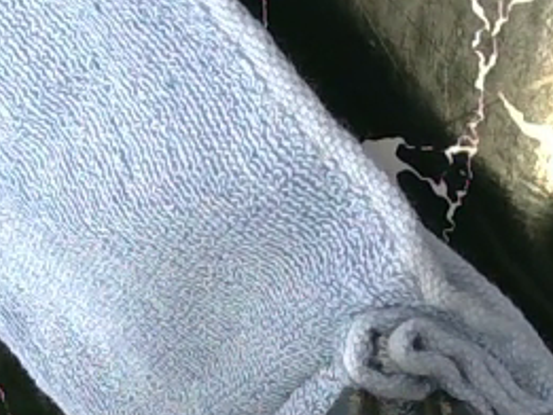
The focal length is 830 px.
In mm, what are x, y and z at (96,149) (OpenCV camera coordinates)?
(-33, -11, 165)

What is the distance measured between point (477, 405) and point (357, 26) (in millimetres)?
63

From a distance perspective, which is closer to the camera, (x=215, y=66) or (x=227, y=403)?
(x=215, y=66)

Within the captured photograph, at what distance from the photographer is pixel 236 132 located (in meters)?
0.142

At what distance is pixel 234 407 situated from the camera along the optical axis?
174 millimetres

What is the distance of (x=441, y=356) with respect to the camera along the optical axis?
129 mm

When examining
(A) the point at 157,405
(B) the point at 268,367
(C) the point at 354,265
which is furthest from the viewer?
(A) the point at 157,405

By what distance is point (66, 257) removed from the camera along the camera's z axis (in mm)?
187

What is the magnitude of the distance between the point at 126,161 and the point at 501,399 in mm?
81

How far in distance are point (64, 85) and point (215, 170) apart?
1.39 inches

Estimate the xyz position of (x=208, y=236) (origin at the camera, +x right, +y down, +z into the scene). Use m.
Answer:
(-0.012, 0.005, 0.156)

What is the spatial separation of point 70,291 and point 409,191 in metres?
0.088

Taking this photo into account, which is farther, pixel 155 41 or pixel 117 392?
pixel 117 392

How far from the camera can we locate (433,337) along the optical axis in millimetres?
128

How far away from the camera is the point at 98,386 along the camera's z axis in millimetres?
202

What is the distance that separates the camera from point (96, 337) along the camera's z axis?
7.64 inches

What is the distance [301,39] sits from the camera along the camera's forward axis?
14.1cm

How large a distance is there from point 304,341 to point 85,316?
0.203 ft

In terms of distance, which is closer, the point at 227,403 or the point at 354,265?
the point at 354,265

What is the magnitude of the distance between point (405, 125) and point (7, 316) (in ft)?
0.404

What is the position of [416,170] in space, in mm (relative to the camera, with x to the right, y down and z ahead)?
(23, -6, 137)

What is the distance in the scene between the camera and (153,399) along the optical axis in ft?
0.626

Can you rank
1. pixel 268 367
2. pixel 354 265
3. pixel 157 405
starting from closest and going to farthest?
pixel 354 265, pixel 268 367, pixel 157 405
